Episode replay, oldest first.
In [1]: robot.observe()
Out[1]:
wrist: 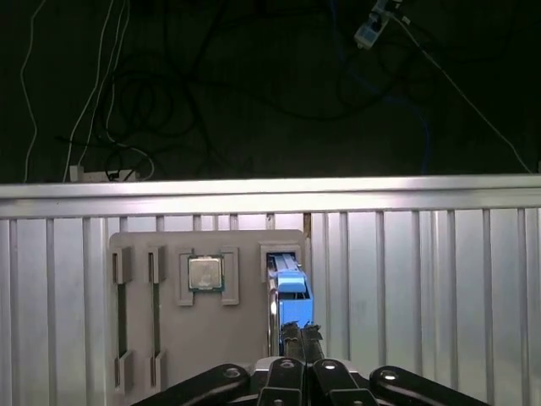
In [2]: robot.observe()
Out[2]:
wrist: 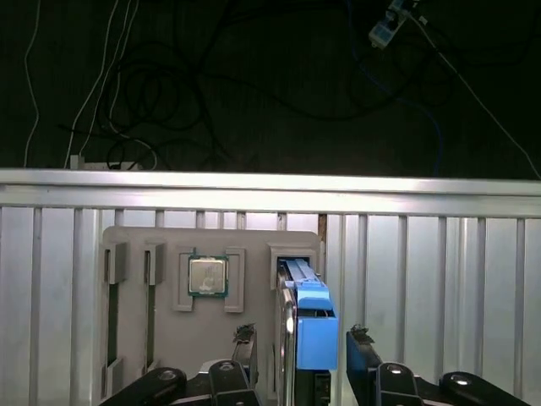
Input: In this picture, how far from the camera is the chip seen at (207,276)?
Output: about 30.6 centimeters
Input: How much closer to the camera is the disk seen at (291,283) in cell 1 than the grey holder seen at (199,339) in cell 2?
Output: 11.6 centimeters
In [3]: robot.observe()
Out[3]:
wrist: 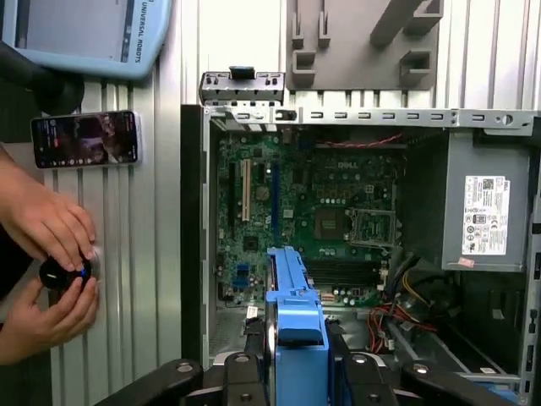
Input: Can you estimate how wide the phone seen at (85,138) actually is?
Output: about 7.6 centimeters
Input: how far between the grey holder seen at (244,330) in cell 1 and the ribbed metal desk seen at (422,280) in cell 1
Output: about 20.0 centimeters
